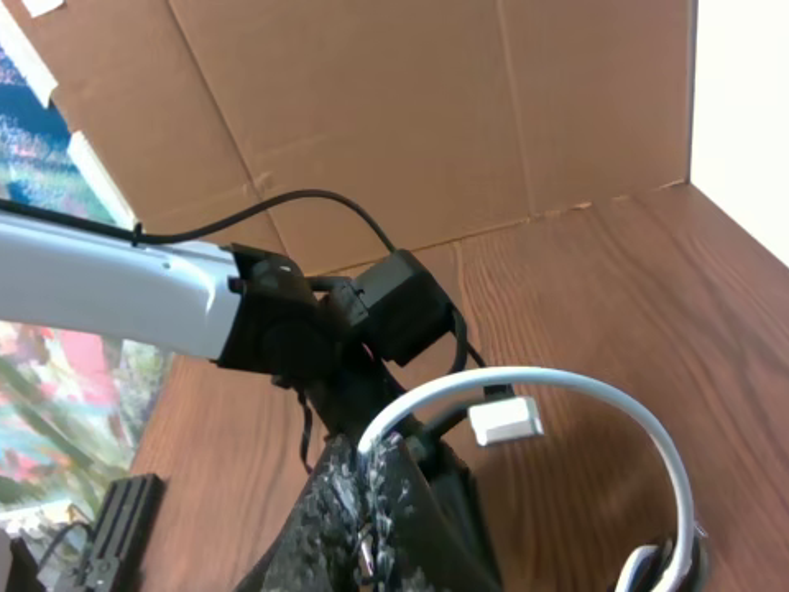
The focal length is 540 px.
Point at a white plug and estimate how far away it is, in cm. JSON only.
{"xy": [505, 420], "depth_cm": 33.4}
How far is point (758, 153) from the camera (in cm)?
59.5
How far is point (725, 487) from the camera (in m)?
0.43
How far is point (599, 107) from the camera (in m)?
0.71
